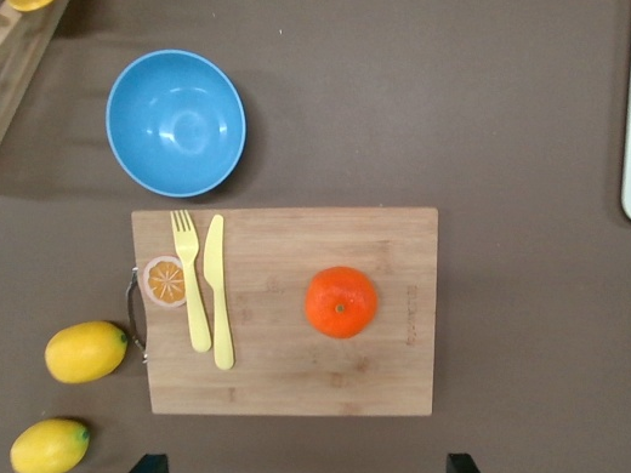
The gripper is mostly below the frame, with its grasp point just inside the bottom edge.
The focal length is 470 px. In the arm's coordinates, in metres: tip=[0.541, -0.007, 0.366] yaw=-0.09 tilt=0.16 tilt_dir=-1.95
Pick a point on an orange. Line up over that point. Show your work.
Orange: at (341, 301)
Where the gripper would land: (342, 272)
Offset right in the picture ≈ -0.001 m
Offset up in the picture ≈ -0.023 m
Picture right, in the arm's axes = (cos(yaw), sin(yaw)) = (cos(-0.09), sin(-0.09)) = (0.996, -0.090)
Picture up, in the arm's axes = (-sin(yaw), cos(yaw)) = (0.090, 0.996)
Move = offset right × picture right + offset up × picture up = -0.001 × (0.996, -0.090) + (-0.023) × (0.090, 0.996) = (-0.003, -0.023) m
New position = tip + move = (0.541, -0.007) + (-0.003, -0.023) = (0.538, -0.030) m
Length of the move = √((-0.003)² + (-0.023)²) = 0.023 m
Lined up to begin with (within 0.02 m)? 0.023 ≥ 0.02, so no
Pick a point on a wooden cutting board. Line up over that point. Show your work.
Wooden cutting board: at (286, 311)
Where the gripper would land: (342, 272)
Offset right in the picture ≈ -0.064 m
Offset up in the picture ≈ -0.050 m
Picture right, in the arm's axes = (cos(yaw), sin(yaw)) = (cos(-0.09), sin(-0.09)) = (0.996, -0.090)
Picture up, in the arm's axes = (-sin(yaw), cos(yaw)) = (0.090, 0.996)
Move = offset right × picture right + offset up × picture up = -0.064 × (0.996, -0.090) + (-0.050) × (0.090, 0.996) = (-0.068, -0.044) m
New position = tip + move = (0.541, -0.007) + (-0.068, -0.044) = (0.473, -0.051) m
Length of the move = √((-0.068)² + (-0.044)²) = 0.081 m
Lined up to begin with (within 0.02 m)? 0.081 ≥ 0.02, so no
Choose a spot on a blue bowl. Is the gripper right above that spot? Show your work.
Blue bowl: at (176, 121)
Where the gripper would land: (342, 272)
Offset right in the picture ≈ -0.170 m
Offset up in the picture ≈ 0.153 m
Picture right, in the arm's axes = (cos(yaw), sin(yaw)) = (cos(-0.09), sin(-0.09)) = (0.996, -0.090)
Picture up, in the arm's axes = (-sin(yaw), cos(yaw)) = (0.090, 0.996)
Move = offset right × picture right + offset up × picture up = -0.170 × (0.996, -0.090) + 0.153 × (0.090, 0.996) = (-0.156, 0.168) m
New position = tip + move = (0.541, -0.007) + (-0.156, 0.168) = (0.385, 0.161) m
Length of the move = √((-0.156)² + 0.168²) = 0.229 m
Lined up (within 0.02 m)? 0.229 ≥ 0.02, so no
